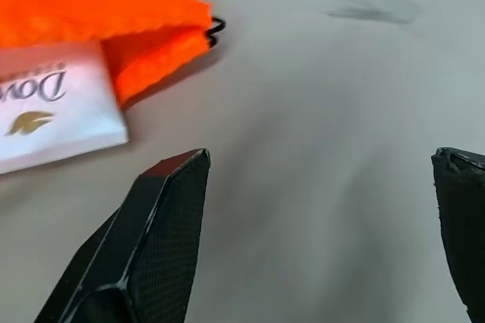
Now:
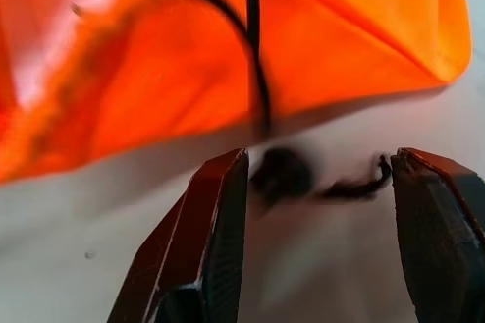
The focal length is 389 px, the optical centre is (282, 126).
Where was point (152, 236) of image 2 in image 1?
on the gripper
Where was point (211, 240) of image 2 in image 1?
on the gripper
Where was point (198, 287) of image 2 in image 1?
on the gripper
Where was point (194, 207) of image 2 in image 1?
on the gripper
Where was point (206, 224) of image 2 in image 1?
on the gripper
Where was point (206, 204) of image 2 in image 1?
on the gripper
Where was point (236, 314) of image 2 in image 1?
on the gripper
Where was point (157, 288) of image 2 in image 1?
on the gripper
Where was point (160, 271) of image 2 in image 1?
on the gripper
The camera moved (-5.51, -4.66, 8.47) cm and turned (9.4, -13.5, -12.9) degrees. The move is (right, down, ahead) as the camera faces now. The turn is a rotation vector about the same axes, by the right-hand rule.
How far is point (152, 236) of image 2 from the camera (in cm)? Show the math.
In image 1: it moves with the camera, so can't triangulate
Estimated depth: about 7.0 cm
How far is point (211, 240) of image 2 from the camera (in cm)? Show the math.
In image 1: it moves with the camera, so can't triangulate
Estimated depth: about 6.6 cm
